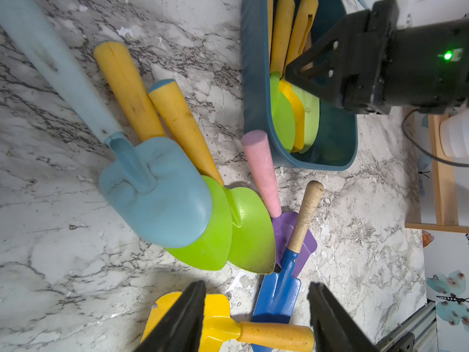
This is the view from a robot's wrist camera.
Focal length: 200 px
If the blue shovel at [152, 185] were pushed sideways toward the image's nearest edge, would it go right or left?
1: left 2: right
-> 1: left
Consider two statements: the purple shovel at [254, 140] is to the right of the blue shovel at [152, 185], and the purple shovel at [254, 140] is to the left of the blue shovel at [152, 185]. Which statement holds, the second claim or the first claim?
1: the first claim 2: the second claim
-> 1: the first claim
